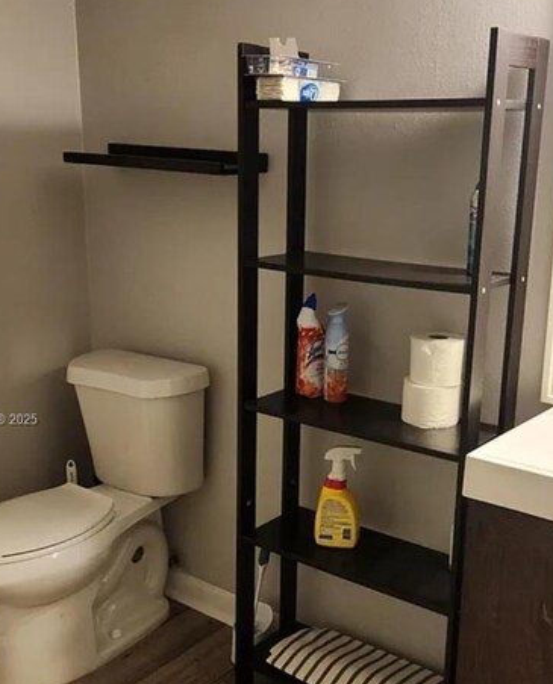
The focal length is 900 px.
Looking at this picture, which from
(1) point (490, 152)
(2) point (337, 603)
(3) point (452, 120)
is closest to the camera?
(1) point (490, 152)

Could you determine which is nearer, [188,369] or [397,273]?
[397,273]

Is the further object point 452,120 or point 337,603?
point 337,603

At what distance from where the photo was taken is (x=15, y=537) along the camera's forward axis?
224 cm

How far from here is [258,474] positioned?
8.13 feet

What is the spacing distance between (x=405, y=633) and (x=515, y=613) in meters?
0.74

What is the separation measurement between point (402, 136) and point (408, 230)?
0.21m

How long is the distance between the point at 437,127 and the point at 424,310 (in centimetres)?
40

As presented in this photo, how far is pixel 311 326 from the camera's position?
6.93 feet

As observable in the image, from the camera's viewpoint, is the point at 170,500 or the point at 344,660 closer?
the point at 344,660

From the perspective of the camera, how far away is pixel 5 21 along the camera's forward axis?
2.52m

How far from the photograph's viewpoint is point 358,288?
219 centimetres

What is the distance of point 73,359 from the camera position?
2741mm

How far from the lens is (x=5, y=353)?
2.64m

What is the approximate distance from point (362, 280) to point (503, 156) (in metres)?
0.39

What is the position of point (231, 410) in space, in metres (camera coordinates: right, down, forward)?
(-0.13, 0.20, 2.54)

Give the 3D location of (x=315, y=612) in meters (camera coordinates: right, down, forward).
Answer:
(0.11, 0.75, 2.42)

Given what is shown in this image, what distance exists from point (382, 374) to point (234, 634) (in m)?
0.87

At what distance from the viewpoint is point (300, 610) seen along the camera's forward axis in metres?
2.46

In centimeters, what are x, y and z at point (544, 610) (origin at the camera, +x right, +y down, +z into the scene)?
(47, 47, 151)

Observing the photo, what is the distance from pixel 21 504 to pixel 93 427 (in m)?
0.29

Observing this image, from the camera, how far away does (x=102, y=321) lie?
9.25ft

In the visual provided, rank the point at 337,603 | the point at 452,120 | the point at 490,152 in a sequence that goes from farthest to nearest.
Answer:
the point at 337,603, the point at 452,120, the point at 490,152
